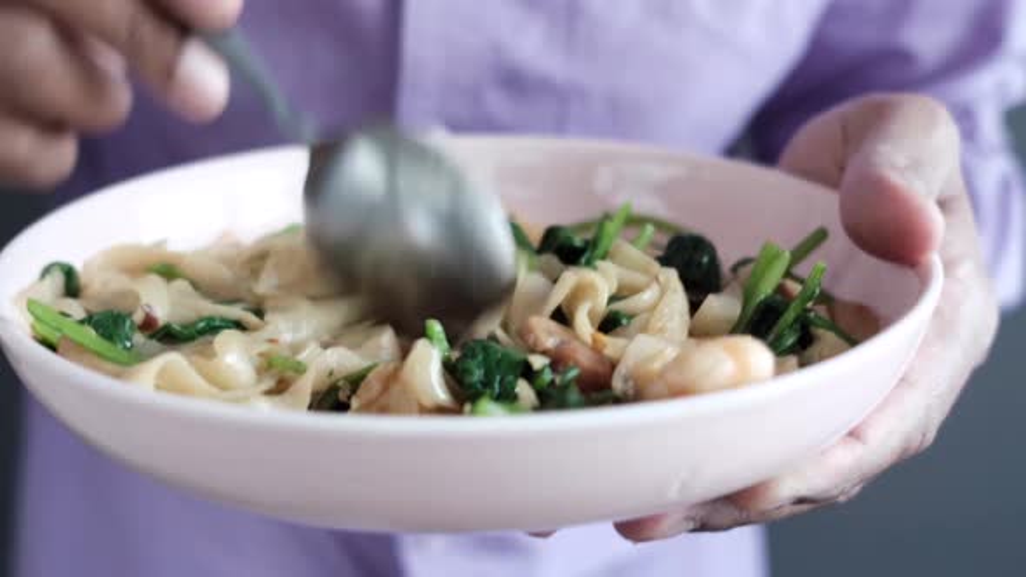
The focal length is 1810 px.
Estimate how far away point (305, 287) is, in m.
0.47
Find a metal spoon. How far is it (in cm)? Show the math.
Pixel: (393, 216)
Edges: (206, 39), (491, 306)
Size in the image = sqrt((491 - 206)^2 + (306 - 39)^2) = 391 px
Actual size ≈ 9.6 cm
Depth = focal length * actual size / size in the image = 1810 * 9.6 / 391 = 44.4 cm
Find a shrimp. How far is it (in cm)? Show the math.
Pixel: (712, 367)
Edges: (637, 386), (772, 353)
Size in the image = sqrt((772 - 637)^2 + (386 - 353)^2) = 139 px
Actual size ≈ 2.9 cm
Depth = focal length * actual size / size in the image = 1810 * 2.9 / 139 = 37.8 cm
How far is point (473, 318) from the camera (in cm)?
44.4
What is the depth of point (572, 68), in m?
0.56
